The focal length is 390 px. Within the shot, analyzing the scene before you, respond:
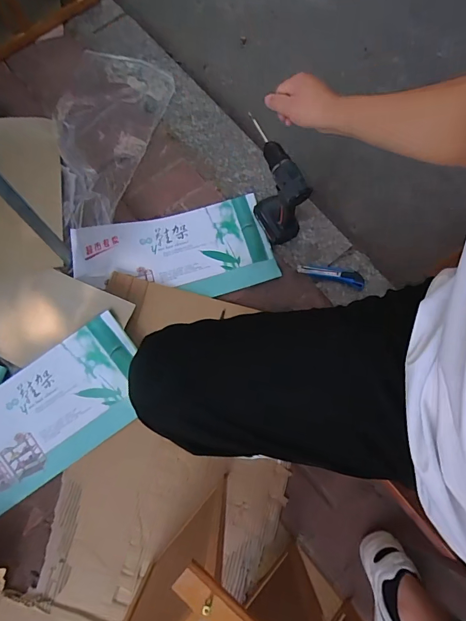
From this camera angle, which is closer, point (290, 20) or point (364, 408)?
point (364, 408)

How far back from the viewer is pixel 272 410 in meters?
0.441

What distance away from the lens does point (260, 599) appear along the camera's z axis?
2.512 feet

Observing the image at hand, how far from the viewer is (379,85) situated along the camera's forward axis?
1.260 metres

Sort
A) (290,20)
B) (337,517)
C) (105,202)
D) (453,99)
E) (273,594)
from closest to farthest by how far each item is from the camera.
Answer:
(453,99)
(273,594)
(337,517)
(105,202)
(290,20)

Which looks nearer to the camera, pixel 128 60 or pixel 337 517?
pixel 337 517

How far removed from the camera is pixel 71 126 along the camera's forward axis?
1063mm

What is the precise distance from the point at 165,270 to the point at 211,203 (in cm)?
22.0

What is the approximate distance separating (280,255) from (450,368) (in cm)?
69.0

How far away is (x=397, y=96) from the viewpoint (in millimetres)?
501

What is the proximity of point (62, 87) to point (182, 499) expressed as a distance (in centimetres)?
115.0

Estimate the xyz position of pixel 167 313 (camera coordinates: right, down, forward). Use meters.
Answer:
(-0.156, 0.006, 0.932)

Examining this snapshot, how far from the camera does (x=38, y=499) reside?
34.82 inches

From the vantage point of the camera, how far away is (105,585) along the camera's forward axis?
32.76 inches

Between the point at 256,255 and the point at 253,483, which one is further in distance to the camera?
the point at 256,255

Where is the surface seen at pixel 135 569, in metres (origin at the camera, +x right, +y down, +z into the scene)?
(-0.209, 0.556, 0.836)

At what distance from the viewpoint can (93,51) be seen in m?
1.100

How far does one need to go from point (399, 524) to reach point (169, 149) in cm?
106.4

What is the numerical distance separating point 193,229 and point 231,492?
640mm

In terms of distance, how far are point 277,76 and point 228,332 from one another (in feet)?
3.560

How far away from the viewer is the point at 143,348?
1.557 ft

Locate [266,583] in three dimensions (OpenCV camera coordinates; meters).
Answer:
(0.066, 0.545, 0.776)

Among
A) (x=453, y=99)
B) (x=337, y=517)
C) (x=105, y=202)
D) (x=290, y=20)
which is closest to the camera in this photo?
(x=453, y=99)
